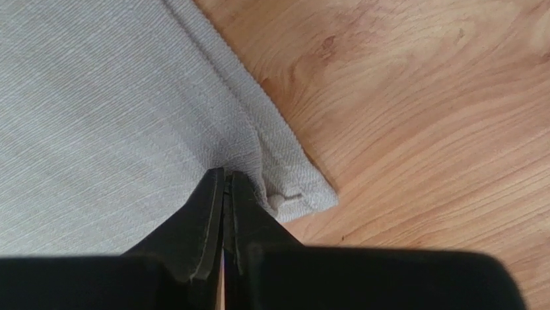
**Question:** How far from the camera would you say the napkin located at (4, 64) is?
**Answer:** approx. 0.130 meters

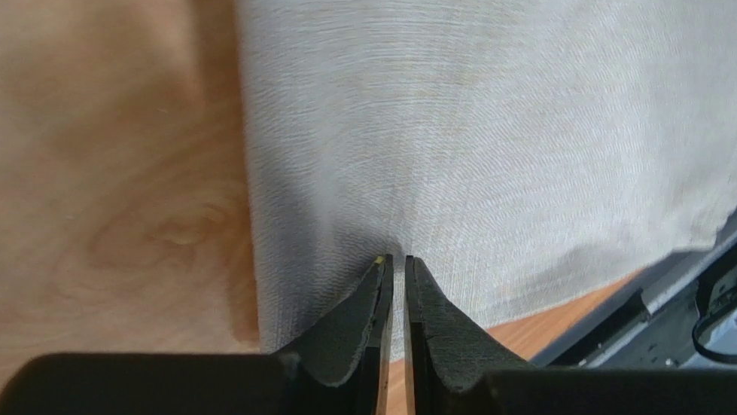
**Question:** How far from the camera would you say the surface at (430, 263) is?
**Answer:** approx. 0.161 meters

